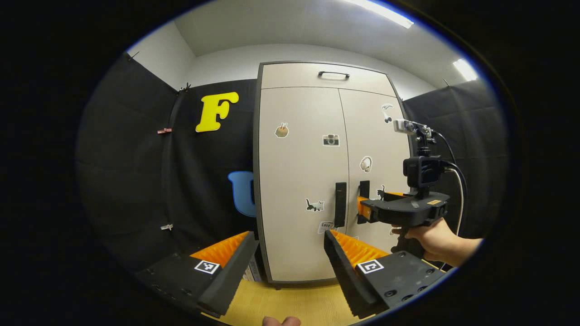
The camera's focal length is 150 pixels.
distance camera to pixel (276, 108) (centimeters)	41.1
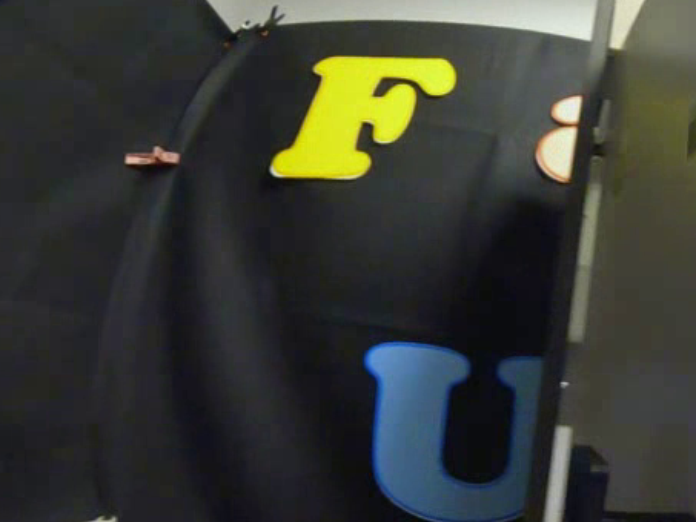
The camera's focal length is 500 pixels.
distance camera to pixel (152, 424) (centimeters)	80.8
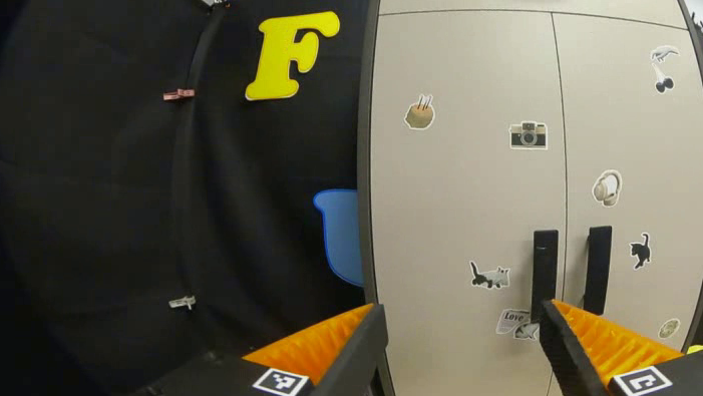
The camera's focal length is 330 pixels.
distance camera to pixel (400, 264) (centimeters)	42.4
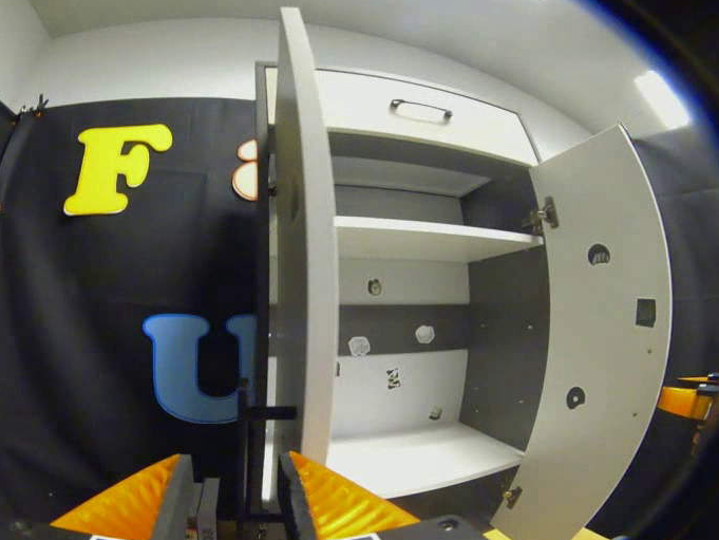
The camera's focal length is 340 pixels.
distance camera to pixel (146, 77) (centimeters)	81.9
